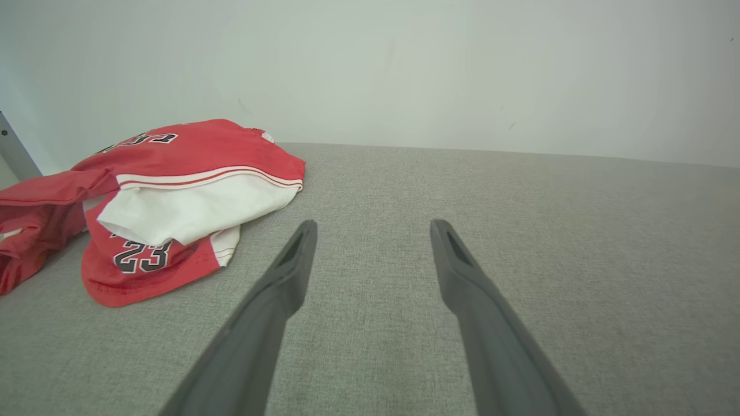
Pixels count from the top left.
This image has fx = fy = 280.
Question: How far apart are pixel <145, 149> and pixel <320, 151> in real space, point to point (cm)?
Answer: 21.8

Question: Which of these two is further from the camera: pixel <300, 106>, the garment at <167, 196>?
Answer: pixel <300, 106>

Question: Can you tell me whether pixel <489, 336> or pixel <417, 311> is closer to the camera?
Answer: pixel <489, 336>

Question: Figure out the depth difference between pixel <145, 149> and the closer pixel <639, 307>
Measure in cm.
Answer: 8.0

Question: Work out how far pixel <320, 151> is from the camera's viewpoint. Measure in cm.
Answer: 42.8

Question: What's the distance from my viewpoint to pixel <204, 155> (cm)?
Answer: 29.4

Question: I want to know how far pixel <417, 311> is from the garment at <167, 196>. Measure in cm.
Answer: 24.0

